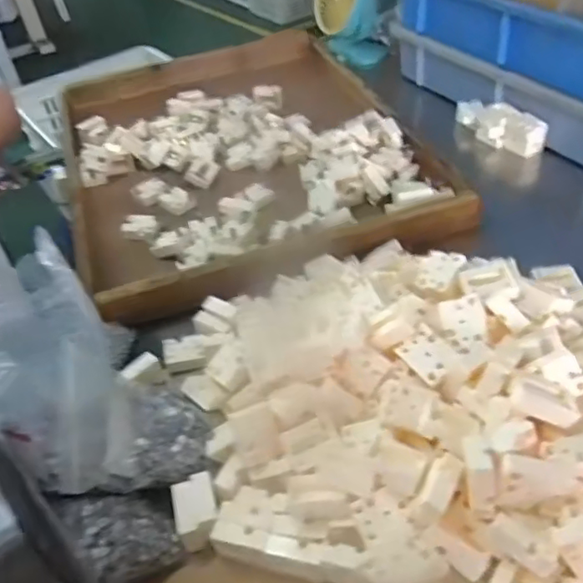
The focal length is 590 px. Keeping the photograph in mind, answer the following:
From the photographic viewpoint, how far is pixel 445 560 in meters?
0.33

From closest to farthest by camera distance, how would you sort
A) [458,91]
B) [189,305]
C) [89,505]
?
[89,505] → [189,305] → [458,91]

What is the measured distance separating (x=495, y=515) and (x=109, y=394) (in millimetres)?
263

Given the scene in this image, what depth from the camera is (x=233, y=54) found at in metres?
0.94

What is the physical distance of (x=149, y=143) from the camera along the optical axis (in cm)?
75.1

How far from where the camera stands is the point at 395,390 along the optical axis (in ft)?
1.25

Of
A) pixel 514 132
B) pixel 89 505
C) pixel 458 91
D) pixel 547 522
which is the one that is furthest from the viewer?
pixel 458 91

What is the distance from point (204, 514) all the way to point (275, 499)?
4.7 cm

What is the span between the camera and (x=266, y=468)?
396mm

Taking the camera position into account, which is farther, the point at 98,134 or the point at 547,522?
the point at 98,134

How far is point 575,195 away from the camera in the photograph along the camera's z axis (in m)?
0.70

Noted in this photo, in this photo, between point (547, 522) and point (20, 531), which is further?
point (547, 522)

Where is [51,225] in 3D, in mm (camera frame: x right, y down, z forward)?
(-355, -98, 880)

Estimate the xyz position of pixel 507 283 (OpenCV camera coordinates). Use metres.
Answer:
(0.157, -0.006, 0.433)

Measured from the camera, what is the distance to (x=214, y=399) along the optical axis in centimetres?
44.9

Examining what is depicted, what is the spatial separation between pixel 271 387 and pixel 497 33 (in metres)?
0.51

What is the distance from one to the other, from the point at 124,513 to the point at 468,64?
654 mm

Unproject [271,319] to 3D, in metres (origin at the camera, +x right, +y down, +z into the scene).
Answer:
(-0.016, 0.023, 0.494)

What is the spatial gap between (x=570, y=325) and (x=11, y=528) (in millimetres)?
358

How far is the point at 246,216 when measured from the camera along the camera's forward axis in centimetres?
60.5

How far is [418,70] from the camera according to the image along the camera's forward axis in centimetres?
84.3

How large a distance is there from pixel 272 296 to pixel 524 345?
241mm
